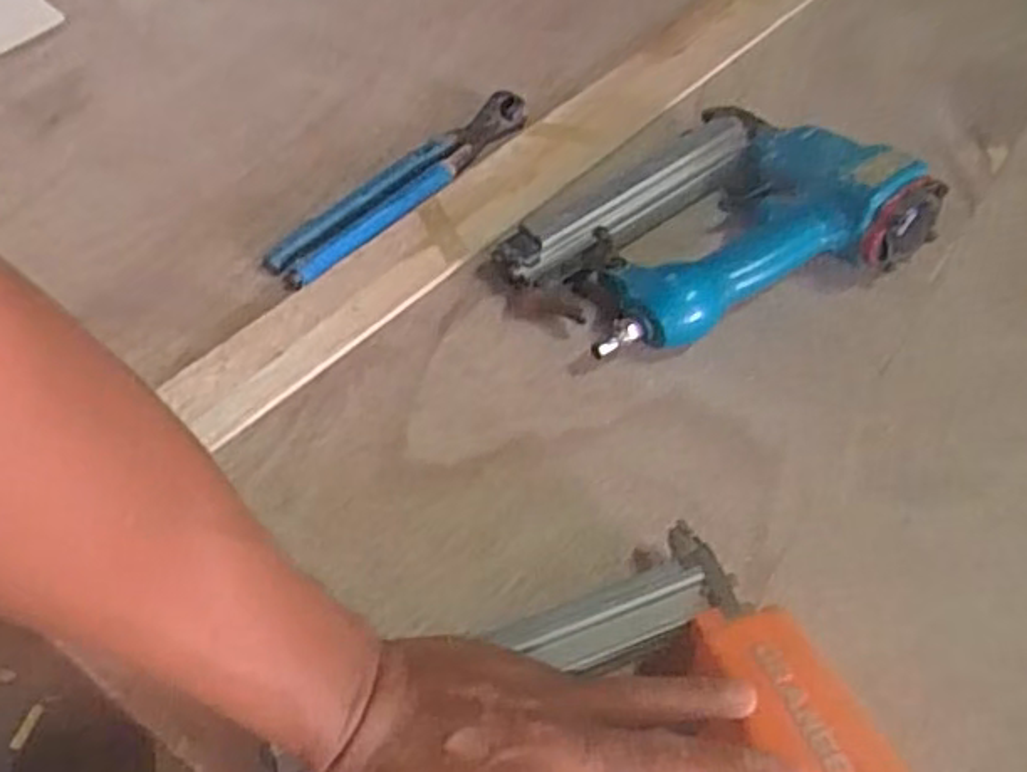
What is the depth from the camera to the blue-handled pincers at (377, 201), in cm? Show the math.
Edge pixels: (274, 275), (524, 98)
Actual size across the line of sight ≈ 20.4 cm
Apparent size = √((524 - 274)² + (275 - 98)²) = 306 px
Focal length ≈ 960 px
Depth = focal length × actual size / apparent size = 960 × 20.4 / 306 = 64.0 cm
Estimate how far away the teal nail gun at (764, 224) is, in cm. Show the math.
Edge pixels: (525, 287), (899, 150)
Actual size across the line of sight ≈ 24.5 cm
Apparent size = √((899 - 525)² + (287 - 150)²) = 398 px
Depth = focal length × actual size / apparent size = 960 × 24.5 / 398 = 59.1 cm
